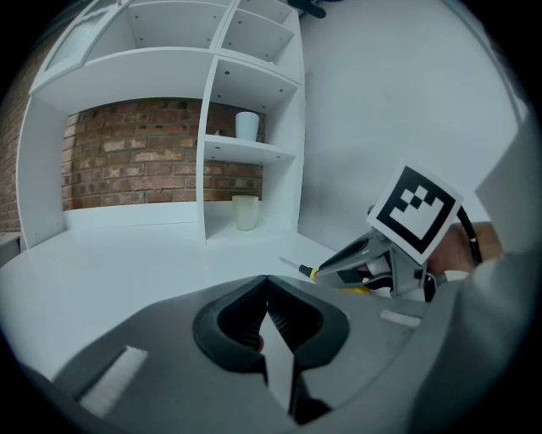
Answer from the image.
Input: If I'm looking through this camera, how far away is the white cup at (246, 125)?
Output: 35.0 centimeters.
Input: distance camera the point at (351, 180)
Output: 54.1 centimeters.
Input: Which of these two is further from the camera: the point at (252, 194), the point at (292, 125)?
Output: The point at (252, 194).
Input: the depth at the point at (192, 141)?
Output: 46.5 centimeters.
Input: Which is the more distant of the point at (224, 253) and the point at (364, 214)?
Output: The point at (364, 214).
Input: What distance is the point at (235, 300) from the camera at?
Output: 6.7 centimeters.
Input: Kindly provide the distance between the point at (292, 125) and the white cup at (246, 125).
Output: 14.9 centimeters.
